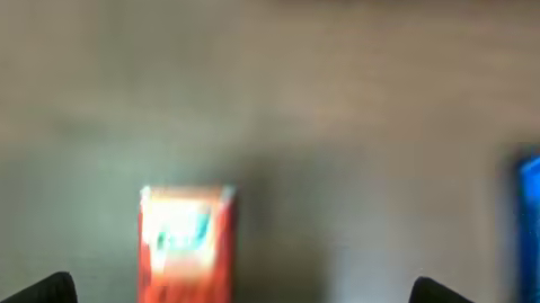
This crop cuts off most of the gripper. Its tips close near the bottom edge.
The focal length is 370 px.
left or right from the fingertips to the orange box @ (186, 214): Left.
